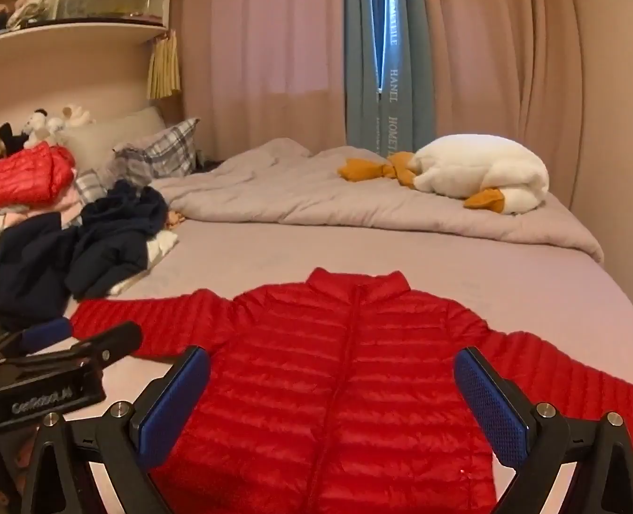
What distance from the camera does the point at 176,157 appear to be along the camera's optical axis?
3.986 feet

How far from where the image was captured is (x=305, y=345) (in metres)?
0.37

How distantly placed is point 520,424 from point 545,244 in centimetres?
80.5

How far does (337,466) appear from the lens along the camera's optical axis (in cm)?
21.9

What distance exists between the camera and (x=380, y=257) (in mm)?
625

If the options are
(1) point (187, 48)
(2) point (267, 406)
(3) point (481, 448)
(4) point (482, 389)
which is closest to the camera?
(4) point (482, 389)

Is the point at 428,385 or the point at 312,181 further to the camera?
the point at 312,181

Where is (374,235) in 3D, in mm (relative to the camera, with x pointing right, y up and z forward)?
(147, 54, 724)

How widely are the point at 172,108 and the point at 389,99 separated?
1283 millimetres

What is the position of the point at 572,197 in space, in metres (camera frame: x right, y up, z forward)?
(1.395, 0.345, 1.108)

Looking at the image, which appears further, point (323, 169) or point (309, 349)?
point (323, 169)

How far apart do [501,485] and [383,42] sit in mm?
1598

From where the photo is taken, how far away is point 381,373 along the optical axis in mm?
317

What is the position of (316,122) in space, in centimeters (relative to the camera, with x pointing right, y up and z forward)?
(-0.4, 70.4, 141.1)

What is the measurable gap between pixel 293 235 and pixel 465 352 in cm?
68.0

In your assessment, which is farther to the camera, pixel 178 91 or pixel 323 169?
pixel 178 91

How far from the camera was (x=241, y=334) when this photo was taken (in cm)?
39.9

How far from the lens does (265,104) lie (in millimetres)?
1415

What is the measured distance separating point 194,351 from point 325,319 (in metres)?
0.33

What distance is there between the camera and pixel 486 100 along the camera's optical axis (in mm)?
1083

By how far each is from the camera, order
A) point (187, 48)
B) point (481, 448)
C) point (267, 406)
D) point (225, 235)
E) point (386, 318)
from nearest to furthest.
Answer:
point (481, 448), point (267, 406), point (386, 318), point (225, 235), point (187, 48)

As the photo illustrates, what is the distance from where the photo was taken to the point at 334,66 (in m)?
1.21

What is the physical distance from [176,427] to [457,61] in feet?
5.05
